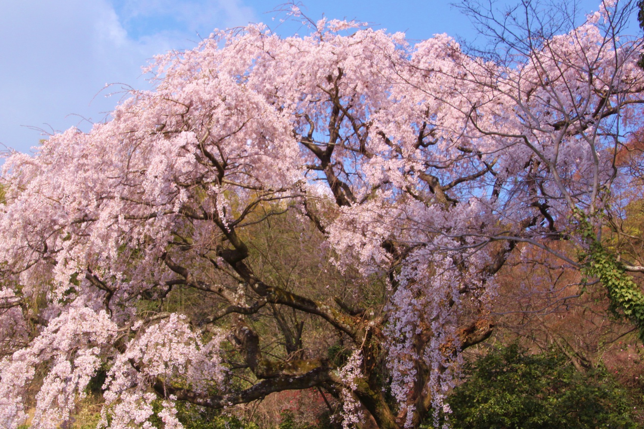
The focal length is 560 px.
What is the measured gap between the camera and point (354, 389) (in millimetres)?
6831

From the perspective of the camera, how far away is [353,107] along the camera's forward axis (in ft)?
27.9

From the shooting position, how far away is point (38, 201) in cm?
604

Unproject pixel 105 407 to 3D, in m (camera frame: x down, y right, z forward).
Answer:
(2.06, -2.32, 5.94)

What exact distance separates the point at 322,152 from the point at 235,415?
13.1 feet

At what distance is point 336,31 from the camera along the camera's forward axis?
8489 millimetres

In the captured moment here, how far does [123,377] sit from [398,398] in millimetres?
3363

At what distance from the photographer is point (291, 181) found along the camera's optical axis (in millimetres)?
6329

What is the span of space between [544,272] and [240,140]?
8.54m

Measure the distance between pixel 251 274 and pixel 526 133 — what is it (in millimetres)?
4022

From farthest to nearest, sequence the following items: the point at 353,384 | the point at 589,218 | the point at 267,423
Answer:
the point at 267,423, the point at 353,384, the point at 589,218

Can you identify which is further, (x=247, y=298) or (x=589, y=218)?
(x=247, y=298)

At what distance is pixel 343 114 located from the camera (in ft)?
27.0

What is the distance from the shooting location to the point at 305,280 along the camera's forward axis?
10362 millimetres

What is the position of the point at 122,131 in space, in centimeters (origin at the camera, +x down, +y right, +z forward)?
(-87, -209, 572)

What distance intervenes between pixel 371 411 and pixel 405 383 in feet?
1.81

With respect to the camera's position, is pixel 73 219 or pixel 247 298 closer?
pixel 73 219

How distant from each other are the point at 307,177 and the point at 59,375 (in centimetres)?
405

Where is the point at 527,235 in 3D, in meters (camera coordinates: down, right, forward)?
(0.26, 2.58, 7.20)

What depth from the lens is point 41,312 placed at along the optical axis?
23.0 ft

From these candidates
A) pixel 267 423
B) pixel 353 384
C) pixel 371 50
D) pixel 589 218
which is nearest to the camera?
pixel 589 218

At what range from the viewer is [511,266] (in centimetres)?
868

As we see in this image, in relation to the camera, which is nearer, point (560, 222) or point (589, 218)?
point (589, 218)
